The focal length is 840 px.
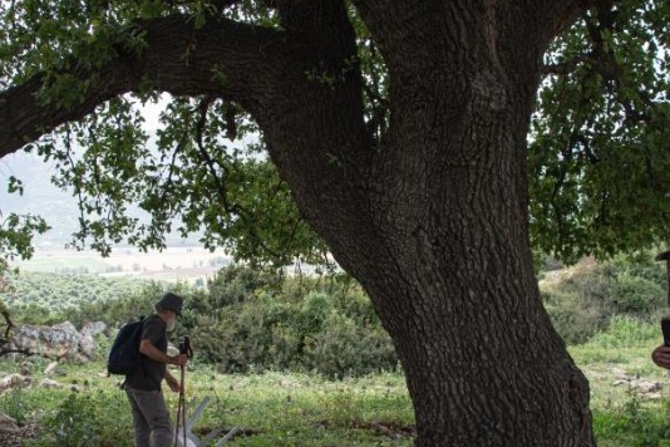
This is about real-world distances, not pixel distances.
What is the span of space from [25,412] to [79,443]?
117 inches

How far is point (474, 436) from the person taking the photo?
534 cm

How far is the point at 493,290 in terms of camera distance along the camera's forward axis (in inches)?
212

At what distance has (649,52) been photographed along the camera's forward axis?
756 centimetres

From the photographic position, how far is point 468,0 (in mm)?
5392

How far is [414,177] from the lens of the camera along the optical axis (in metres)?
5.48

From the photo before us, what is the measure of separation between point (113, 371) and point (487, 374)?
417 centimetres

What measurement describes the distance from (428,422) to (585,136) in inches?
141

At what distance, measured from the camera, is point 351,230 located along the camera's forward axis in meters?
5.69

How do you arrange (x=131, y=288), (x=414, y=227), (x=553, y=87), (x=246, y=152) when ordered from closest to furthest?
(x=414, y=227)
(x=553, y=87)
(x=246, y=152)
(x=131, y=288)

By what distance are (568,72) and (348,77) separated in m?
2.08

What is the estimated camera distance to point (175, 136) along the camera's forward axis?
881 cm

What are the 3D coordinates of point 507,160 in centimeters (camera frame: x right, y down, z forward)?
(114, -42, 553)

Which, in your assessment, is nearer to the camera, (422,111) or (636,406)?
(422,111)

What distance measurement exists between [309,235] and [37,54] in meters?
4.31

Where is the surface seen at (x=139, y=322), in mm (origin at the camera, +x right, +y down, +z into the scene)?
(-1935, 983, 8419)

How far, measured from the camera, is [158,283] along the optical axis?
27.6m

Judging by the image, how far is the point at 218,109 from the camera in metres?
9.11

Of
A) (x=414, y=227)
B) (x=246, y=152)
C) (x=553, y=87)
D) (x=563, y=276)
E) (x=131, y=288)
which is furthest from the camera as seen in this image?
(x=131, y=288)

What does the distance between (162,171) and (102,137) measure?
78cm

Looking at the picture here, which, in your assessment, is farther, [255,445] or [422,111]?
[255,445]

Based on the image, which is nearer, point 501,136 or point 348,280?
point 501,136

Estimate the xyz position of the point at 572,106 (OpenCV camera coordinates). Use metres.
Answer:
(2.18, -1.07, 7.68)
